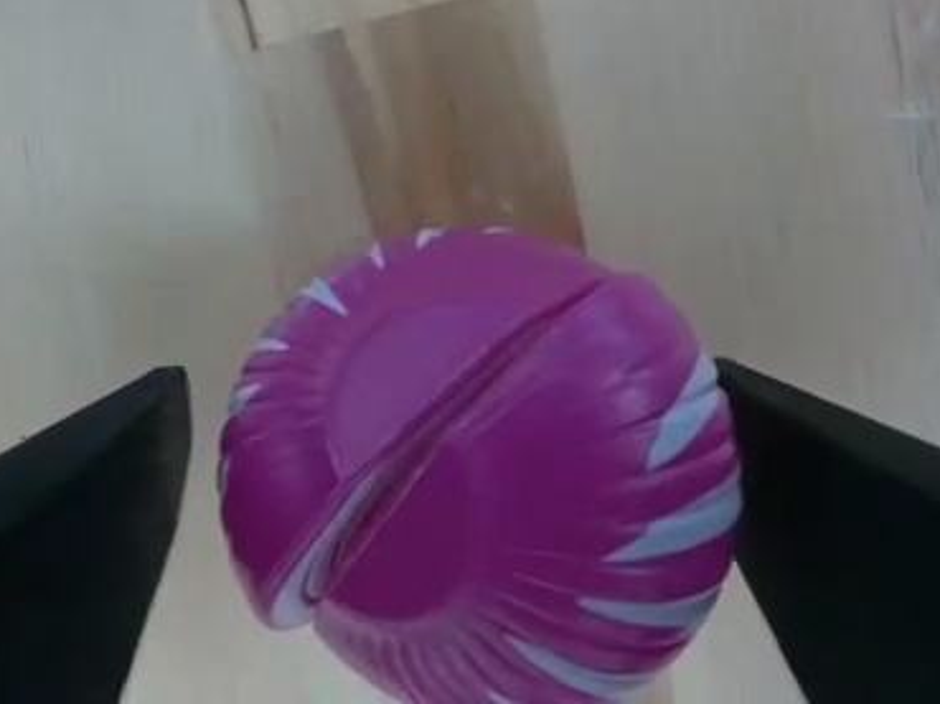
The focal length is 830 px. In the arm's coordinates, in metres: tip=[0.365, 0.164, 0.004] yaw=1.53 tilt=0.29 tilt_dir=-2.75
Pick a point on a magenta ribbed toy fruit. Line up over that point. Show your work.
Magenta ribbed toy fruit: at (483, 463)
Spot straight below the gripper: (434, 399)
Offset right in the picture ≈ 0.006 m
Offset up in the picture ≈ 0.004 m
Picture right, in the arm's axes = (cos(yaw), sin(yaw)) = (cos(1.53), sin(1.53)) = (0.041, 0.999)
Picture up, in the arm's axes = (-sin(yaw), cos(yaw)) = (-0.999, 0.041)
Move = offset right × picture right + offset up × picture up = 0.006 × (0.041, 0.999) + 0.004 × (-0.999, 0.041) = (-0.004, 0.006) m
New position = tip + move = (0.365, 0.164) + (-0.004, 0.006) = (0.361, 0.170) m
Length of the move = √((-0.004)² + 0.006²) = 0.007 m
Lined up to begin with (within 0.02 m)? 0.007 < 0.02, so yes
